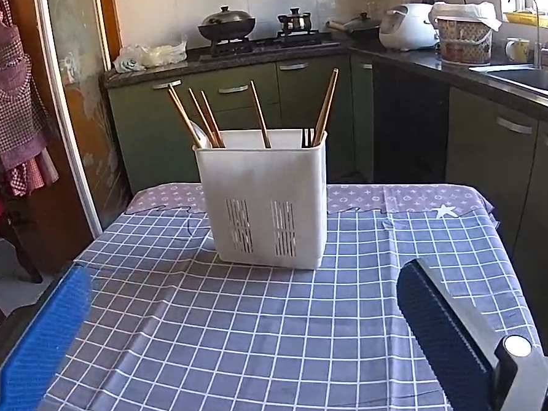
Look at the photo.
Is the width of the basket at pixel (265, 197) greater than 6 cm?
(A) No (B) Yes
B

the spot where the basket at pixel (265, 197) is: what camera-relative move (left/right, up/down, forward/back) gets the wooden chopstick at pixel (319, 136) there?
(A) right: 6 cm; up: 7 cm; forward: 0 cm (B) left: 6 cm; up: 7 cm; forward: 0 cm (C) left: 6 cm; down: 7 cm; forward: 0 cm (D) right: 6 cm; down: 7 cm; forward: 0 cm
C

